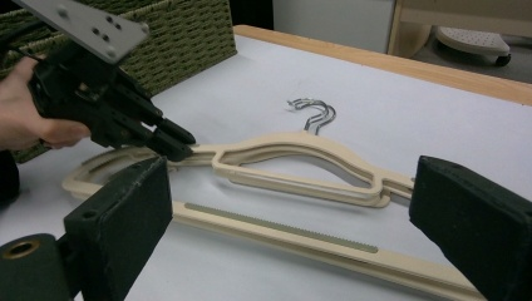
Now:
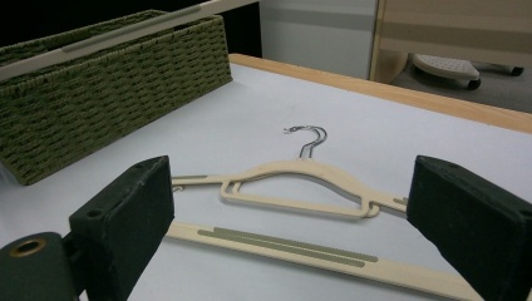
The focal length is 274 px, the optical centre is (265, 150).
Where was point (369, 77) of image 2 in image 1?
[387, 51]
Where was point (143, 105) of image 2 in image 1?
[140, 80]
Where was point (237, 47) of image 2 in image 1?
[247, 18]
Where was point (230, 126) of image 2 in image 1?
[231, 102]
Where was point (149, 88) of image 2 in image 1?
[146, 61]
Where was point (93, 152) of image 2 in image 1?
hidden
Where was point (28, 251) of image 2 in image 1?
on the gripper
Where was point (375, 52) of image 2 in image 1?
[395, 24]
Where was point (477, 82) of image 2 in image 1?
[506, 58]
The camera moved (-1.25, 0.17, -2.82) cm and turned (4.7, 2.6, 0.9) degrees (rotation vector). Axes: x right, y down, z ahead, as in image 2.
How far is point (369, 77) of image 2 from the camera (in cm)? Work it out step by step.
In image 1: (387, 51)
Lens distortion: small
With the camera's turn undone = (387, 51) rotated by (-4.7, -2.6, -0.9) degrees = (368, 76)
Disparity in x = 368 - 369 = -1 px, too small to triangulate
Depth by eye ≈ 152.6 cm
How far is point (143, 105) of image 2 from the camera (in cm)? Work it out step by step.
In image 1: (140, 80)
Lens distortion: small
With the camera's turn undone = (140, 80) rotated by (-4.7, -2.6, -0.9) degrees = (126, 104)
Disparity in x = 126 - 143 = -17 px
Pixels from centre = 126 - 265 = -139 px
Depth = (focal length · move right - pixels from centre · move ahead) / disparity = (274 · (-1.25) - (-139) · (-2.82)) / (-17) = (-342.5 - 391.98) / (-17) = -734.48 / (-17) = 43.2 cm
